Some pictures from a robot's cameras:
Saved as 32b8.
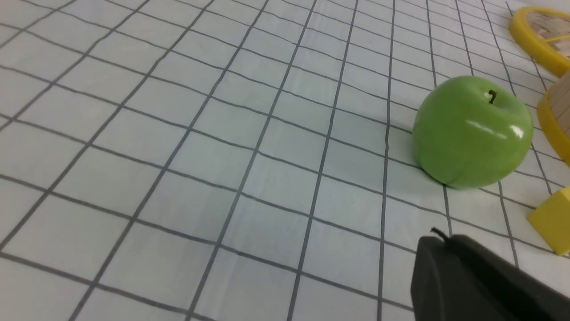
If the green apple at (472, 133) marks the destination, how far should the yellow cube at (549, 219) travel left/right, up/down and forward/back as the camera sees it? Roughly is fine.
Left: 7 cm, up: 6 cm, back: 2 cm
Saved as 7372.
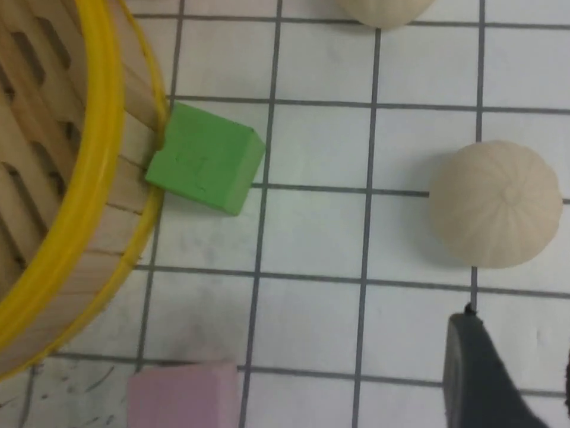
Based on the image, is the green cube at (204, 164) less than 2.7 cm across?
No
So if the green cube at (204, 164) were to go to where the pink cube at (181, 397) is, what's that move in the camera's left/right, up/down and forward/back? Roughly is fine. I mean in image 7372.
Left: 1 cm, down: 9 cm, back: 2 cm
